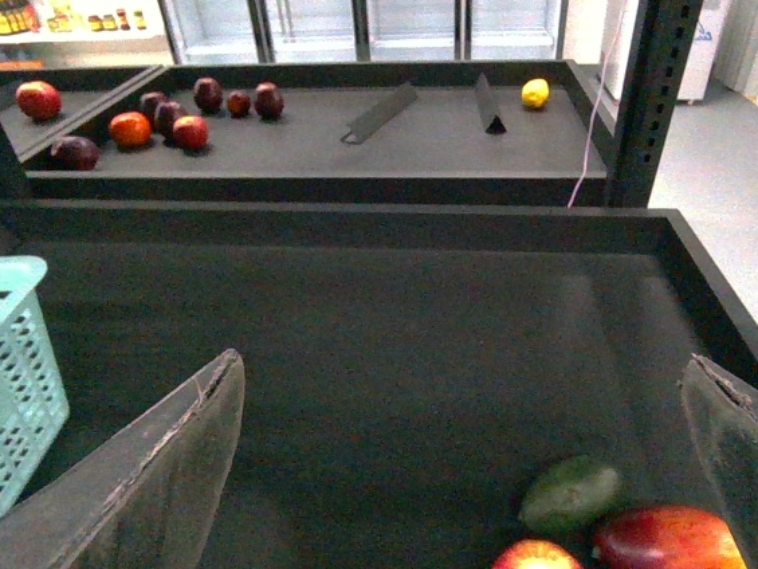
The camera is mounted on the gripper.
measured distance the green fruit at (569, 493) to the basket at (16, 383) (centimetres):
50
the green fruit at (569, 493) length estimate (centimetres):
10
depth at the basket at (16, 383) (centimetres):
47
